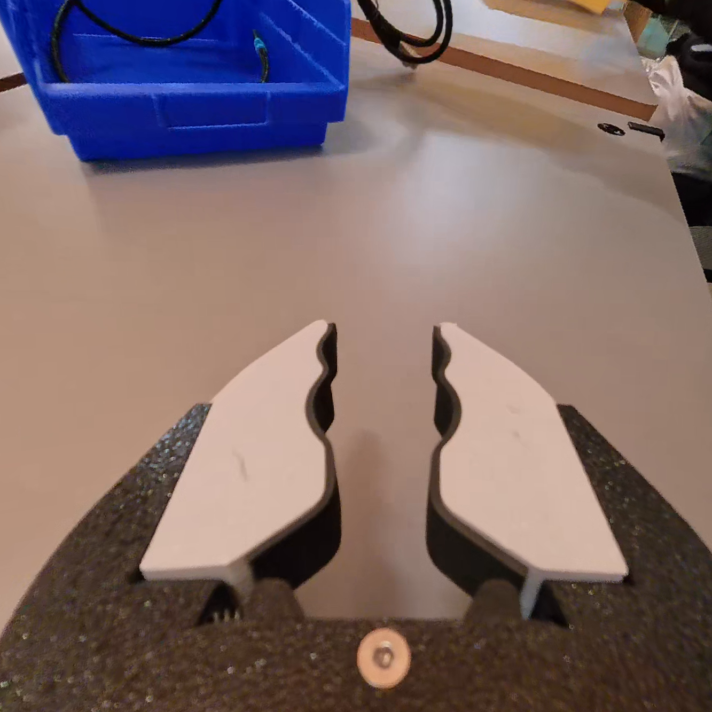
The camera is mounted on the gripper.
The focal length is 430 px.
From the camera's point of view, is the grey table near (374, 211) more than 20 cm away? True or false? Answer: true
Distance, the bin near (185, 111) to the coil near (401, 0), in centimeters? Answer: 66.7 cm
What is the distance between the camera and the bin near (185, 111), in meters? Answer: 0.310 m
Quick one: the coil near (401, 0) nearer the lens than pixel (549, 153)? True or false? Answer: false
